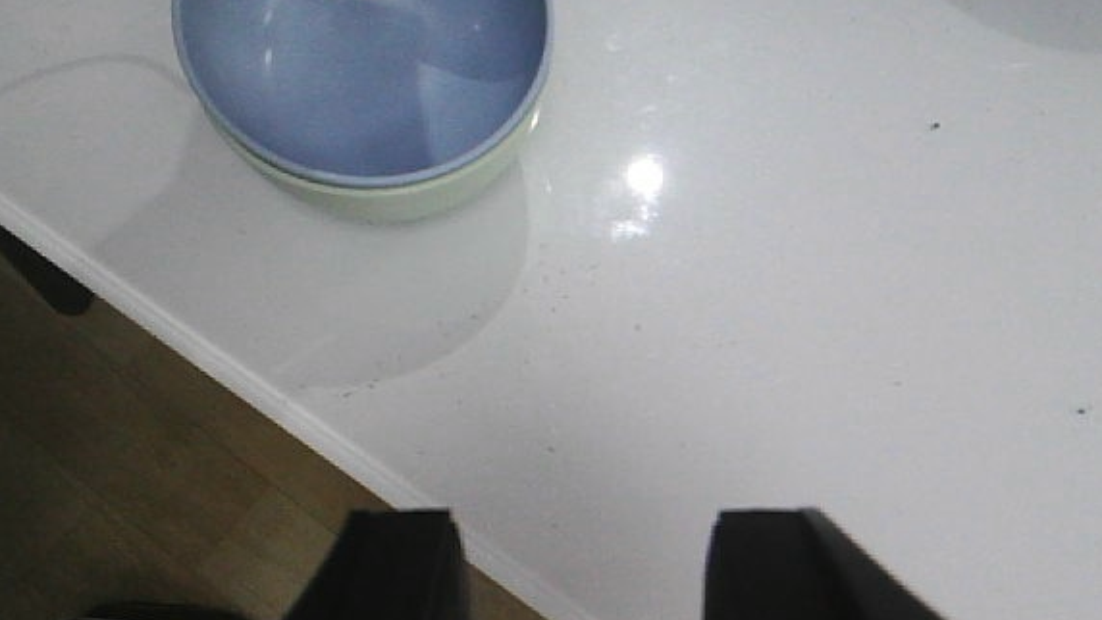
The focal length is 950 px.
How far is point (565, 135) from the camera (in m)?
0.42
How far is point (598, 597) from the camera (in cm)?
33.6
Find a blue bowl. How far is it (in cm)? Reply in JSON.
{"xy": [384, 74], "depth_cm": 40.2}
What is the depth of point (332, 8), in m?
0.40
